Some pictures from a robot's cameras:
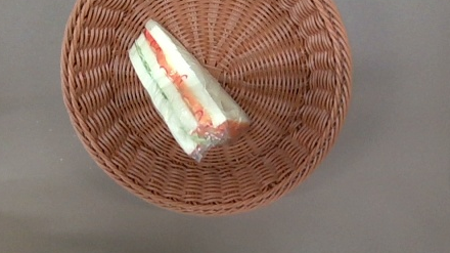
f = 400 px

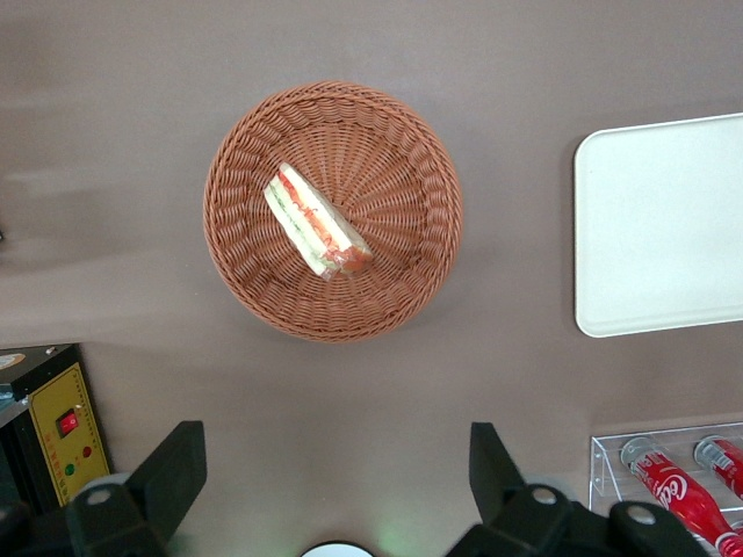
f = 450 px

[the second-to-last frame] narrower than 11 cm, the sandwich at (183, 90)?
Yes.
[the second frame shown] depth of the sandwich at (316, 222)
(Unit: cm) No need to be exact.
I'd estimate 46 cm.
